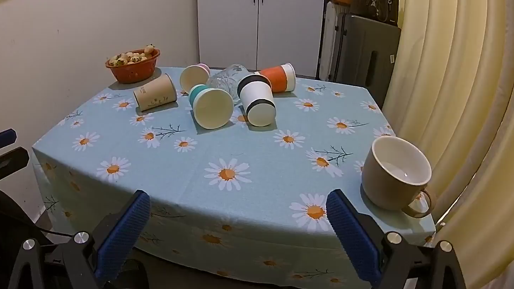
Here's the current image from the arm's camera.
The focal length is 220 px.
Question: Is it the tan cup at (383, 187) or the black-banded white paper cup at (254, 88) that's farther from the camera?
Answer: My answer is the black-banded white paper cup.

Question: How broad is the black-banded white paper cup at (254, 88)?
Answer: Around 5.9 cm across.

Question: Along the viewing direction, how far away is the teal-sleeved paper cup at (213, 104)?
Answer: Depth: 38.3 cm.

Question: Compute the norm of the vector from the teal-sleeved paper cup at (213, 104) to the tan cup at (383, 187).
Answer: Somewhere around 30.2 cm.

